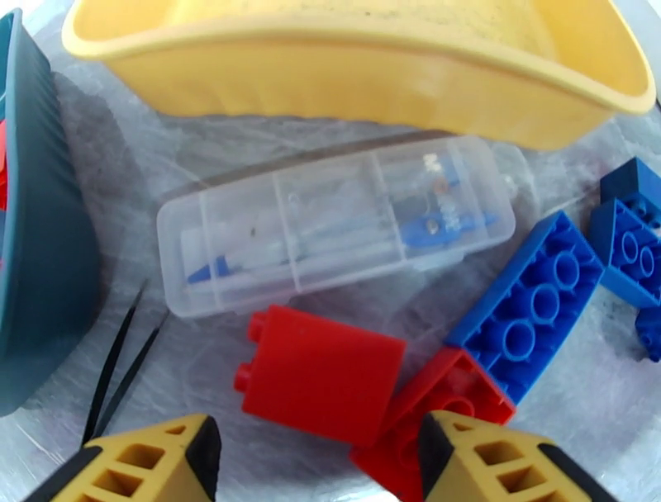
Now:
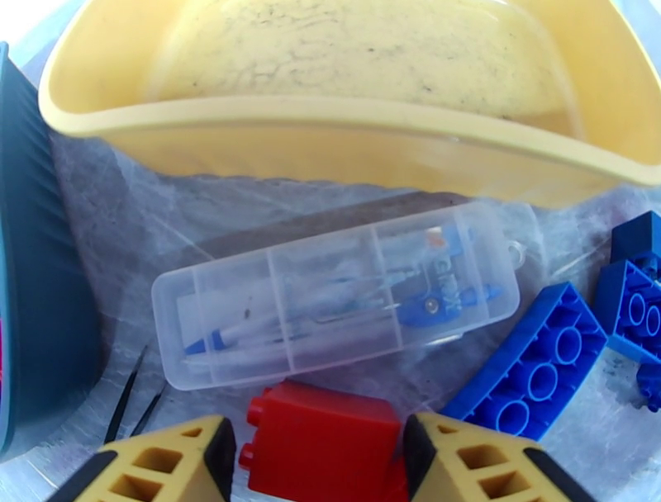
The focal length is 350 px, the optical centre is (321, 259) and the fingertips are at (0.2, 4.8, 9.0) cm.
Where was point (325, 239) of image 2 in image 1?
[328, 164]
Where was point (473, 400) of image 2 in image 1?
[478, 320]
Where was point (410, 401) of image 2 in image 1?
[413, 329]
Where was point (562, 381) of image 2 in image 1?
[563, 308]
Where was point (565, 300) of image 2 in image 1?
[559, 228]
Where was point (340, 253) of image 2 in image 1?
[343, 179]
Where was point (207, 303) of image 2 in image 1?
[213, 228]
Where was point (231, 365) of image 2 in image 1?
[235, 289]
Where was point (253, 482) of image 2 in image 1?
[247, 405]
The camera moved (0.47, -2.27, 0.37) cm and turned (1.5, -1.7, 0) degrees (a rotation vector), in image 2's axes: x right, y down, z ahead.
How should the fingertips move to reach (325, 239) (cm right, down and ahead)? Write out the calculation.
Same point in image 1: (328, 164)
Lens distortion: small
With the camera's turn undone = (328, 164) rotated by (-1.5, 1.7, 0) degrees = (338, 174)
Shift in y = 174 - 239 = -65 px
Pixels from centre = 174 - 259 = -85 px
Depth = (focal length * move down - pixels from centre * move ahead) / shift = (350 * (-2.27) - (-85) * 0.37) / (-65) = (-794.5 - (-31.45)) / (-65) = -763.05 / (-65) = 11.7 cm
Right of the camera = (x - centre x) * depth / focal length = (325 - 321) * 11.7 / 350 = 0.1 cm
Down from the camera = (y - centre y) * depth / focal length = (239 - 259) * 11.7 / 350 = -0.7 cm
From the fingertips = (right, down, depth) - fingertips = (0.1, -0.7, 11.7) - (0.2, 4.8, 9.0) = (-0.1, -5.5, 2.7) cm
Between the fingers? no
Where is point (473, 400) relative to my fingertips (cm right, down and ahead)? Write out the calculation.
Same point in image 1: (478, 320)
Lens distortion: too large to triangulate
Depth by eye ~ 9.8 cm
Right of the camera ~ 5.0 cm
Down from the camera ~ 4.6 cm
From the fingertips = (right, down, depth) - fingertips = (5.0, 4.6, 9.8) - (0.2, 4.8, 9.0) = (4.8, -0.2, 0.8) cm
Between the fingers? maybe
